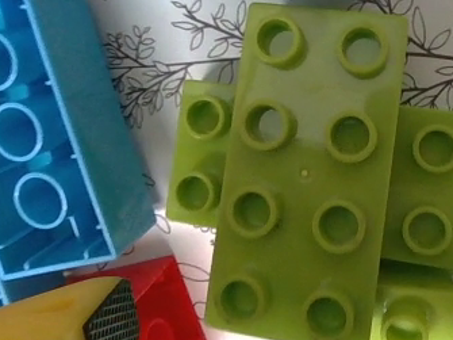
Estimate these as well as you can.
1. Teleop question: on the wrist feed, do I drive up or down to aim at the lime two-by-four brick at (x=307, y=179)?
Up
